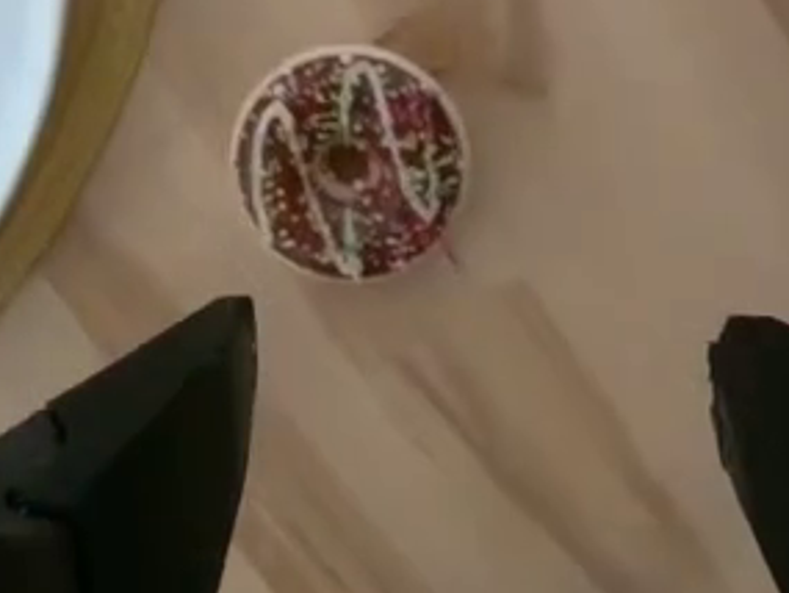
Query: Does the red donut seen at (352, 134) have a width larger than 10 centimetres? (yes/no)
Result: no
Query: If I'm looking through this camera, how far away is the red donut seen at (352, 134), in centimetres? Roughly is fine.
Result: 18 centimetres
